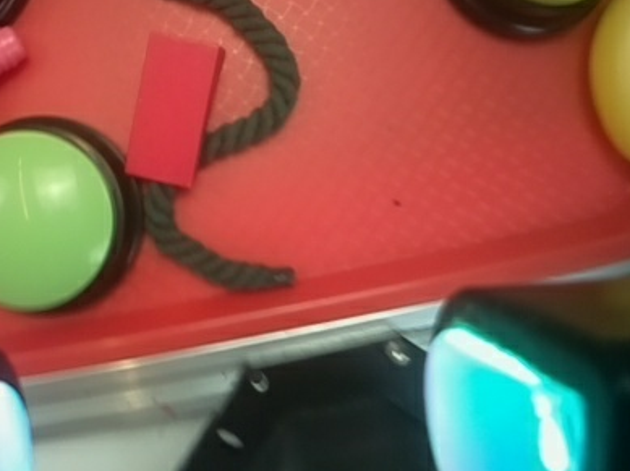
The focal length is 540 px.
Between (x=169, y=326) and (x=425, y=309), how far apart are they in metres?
0.112

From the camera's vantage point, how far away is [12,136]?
19.0cm

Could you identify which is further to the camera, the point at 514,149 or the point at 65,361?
the point at 514,149

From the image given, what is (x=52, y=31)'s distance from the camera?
0.712 feet

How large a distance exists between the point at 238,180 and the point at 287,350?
0.252 feet

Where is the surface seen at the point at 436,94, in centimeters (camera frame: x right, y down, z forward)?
(5.6, -6.4, 24.9)

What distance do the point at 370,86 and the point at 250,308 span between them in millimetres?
113

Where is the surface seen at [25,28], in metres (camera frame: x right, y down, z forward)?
(-0.128, -0.092, 0.215)

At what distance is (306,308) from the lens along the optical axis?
0.774ft

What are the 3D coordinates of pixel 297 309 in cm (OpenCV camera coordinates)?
(-0.7, 3.2, 23.5)

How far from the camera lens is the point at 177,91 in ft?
0.694

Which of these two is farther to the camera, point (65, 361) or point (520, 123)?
point (520, 123)

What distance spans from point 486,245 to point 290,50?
125mm

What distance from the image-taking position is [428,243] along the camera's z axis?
0.253 metres

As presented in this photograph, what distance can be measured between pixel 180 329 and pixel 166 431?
0.049 metres

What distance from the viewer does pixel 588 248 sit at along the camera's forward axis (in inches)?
10.00

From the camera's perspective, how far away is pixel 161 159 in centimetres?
21.6

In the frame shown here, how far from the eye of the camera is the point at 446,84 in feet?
0.818

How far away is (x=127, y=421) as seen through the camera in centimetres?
23.3
